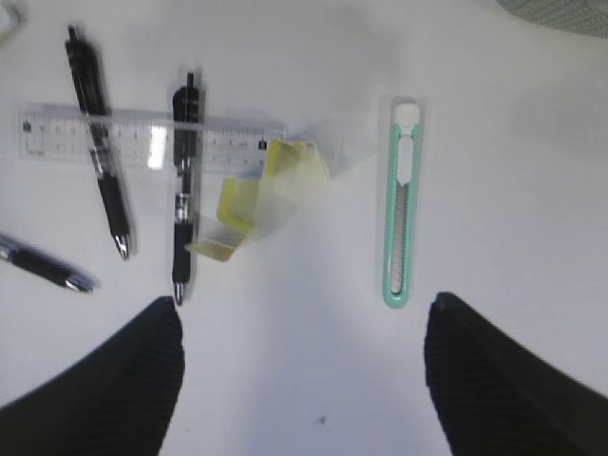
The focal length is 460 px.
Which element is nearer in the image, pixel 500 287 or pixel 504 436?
pixel 504 436

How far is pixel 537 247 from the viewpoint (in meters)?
0.293

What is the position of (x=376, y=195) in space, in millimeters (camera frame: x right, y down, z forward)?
(45, -10, 298)

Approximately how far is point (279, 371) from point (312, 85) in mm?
190

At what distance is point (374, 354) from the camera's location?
12.15 inches

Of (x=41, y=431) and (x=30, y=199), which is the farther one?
(x=30, y=199)

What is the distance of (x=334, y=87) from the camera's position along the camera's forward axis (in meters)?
0.292

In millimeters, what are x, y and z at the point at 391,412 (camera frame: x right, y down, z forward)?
(57, 134, 312)

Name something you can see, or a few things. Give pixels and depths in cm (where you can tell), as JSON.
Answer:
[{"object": "clear ruler", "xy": [233, 145]}, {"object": "teal knife", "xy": [403, 204], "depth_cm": 29.1}, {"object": "yellow waste paper", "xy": [256, 194], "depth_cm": 30.3}]

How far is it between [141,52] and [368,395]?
0.267 meters

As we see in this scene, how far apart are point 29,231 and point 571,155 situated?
1.159ft

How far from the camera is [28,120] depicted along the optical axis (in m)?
0.310

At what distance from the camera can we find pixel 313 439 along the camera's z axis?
1.045 ft

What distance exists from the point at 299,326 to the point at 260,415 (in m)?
0.069

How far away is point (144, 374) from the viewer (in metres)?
0.094

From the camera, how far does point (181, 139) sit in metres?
0.294

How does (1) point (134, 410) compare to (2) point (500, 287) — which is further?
(2) point (500, 287)

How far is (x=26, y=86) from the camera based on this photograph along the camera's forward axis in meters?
0.308
